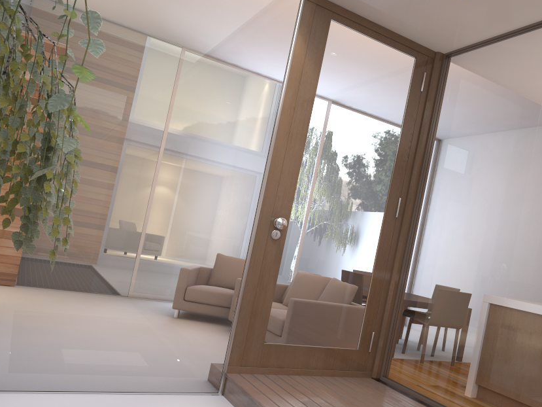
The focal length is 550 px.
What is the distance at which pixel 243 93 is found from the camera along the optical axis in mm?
3545

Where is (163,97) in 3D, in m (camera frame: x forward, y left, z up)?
(3.38, 0.59, 0.59)

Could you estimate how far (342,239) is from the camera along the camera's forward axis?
150 inches

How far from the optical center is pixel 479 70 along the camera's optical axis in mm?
3614

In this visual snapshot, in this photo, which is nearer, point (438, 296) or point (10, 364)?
point (10, 364)

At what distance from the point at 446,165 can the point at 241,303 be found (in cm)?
165

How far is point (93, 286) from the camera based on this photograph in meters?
3.27

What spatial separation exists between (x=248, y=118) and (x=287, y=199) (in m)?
0.55

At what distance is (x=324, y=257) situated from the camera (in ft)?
12.3

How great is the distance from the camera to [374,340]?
3892 mm

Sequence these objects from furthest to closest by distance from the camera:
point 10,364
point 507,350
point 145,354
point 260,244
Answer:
point 260,244 > point 145,354 > point 10,364 > point 507,350

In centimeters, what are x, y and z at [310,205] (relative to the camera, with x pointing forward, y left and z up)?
(372, -27, -1)

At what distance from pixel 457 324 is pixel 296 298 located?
1079 millimetres

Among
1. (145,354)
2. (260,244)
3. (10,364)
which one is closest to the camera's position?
(10,364)

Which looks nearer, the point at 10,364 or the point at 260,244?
the point at 10,364

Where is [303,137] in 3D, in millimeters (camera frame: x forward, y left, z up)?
(3680, -211, 428)

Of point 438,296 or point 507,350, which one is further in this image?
point 438,296

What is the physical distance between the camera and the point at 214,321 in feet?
11.5

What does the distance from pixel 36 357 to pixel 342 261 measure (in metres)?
1.82

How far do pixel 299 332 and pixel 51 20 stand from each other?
224 cm

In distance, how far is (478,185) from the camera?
132 inches

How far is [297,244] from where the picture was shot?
3.68 meters

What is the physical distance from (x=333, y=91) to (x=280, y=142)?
0.52 m
